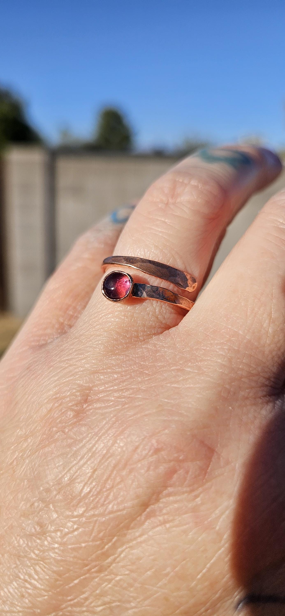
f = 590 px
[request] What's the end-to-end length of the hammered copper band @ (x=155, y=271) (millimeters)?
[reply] roughly 21 mm
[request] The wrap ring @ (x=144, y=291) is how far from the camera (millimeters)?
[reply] roughly 127 mm
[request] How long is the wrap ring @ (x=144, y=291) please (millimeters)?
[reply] roughly 19 mm
